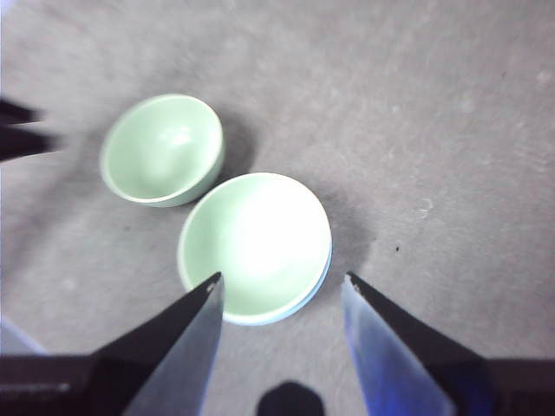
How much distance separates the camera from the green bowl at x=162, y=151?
473 mm
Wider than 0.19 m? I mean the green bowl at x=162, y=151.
no
